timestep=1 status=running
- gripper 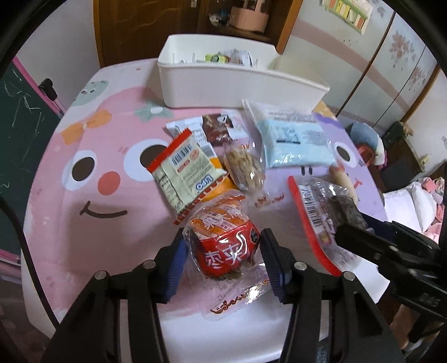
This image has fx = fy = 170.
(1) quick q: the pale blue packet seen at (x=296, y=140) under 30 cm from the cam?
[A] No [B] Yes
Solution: [B]
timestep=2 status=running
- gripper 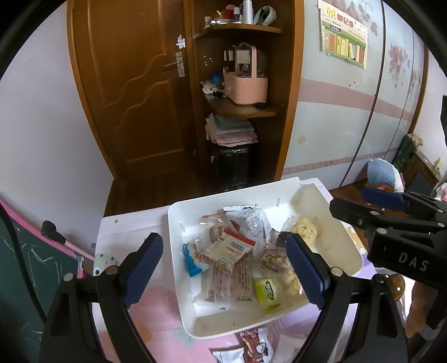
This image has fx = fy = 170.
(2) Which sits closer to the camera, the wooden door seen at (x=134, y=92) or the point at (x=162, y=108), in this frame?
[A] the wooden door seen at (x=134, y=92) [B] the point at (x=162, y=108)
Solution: [A]
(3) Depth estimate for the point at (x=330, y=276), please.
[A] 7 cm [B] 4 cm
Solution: [A]
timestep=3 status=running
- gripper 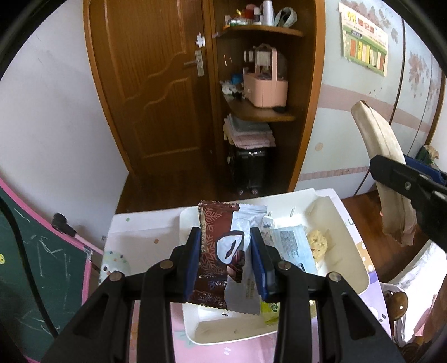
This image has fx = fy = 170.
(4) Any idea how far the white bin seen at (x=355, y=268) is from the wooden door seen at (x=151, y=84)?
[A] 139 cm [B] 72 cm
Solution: [A]
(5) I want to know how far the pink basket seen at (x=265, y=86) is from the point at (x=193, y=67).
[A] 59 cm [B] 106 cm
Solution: [A]
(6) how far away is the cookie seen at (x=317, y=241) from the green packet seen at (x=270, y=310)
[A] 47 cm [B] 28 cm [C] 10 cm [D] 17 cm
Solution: [D]
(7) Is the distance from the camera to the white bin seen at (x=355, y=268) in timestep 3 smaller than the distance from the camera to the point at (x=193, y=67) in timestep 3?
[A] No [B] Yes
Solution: [B]
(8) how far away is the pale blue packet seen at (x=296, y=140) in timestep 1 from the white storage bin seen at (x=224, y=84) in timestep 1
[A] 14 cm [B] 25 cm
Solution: [A]
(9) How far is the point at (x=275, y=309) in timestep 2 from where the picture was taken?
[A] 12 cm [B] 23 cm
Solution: [B]
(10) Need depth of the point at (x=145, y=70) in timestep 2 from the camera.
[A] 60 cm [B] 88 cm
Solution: [B]
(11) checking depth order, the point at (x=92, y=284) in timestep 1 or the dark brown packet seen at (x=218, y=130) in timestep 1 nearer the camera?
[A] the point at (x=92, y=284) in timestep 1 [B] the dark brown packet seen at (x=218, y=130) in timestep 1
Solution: [A]
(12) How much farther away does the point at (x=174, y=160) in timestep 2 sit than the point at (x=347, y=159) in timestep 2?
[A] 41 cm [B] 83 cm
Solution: [A]
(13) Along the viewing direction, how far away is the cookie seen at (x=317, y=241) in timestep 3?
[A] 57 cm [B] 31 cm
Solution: [B]
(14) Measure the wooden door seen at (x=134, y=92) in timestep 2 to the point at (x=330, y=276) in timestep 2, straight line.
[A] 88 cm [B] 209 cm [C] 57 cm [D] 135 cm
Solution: [D]
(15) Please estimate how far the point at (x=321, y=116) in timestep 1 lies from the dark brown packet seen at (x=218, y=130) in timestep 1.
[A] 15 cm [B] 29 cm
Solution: [B]
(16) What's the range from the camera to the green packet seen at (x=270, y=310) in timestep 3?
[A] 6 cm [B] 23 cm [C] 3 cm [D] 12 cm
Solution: [B]
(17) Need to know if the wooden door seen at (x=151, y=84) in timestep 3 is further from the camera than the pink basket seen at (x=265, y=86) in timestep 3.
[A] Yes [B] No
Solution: [A]
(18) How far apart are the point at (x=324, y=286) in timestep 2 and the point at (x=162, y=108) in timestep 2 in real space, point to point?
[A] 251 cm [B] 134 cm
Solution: [B]
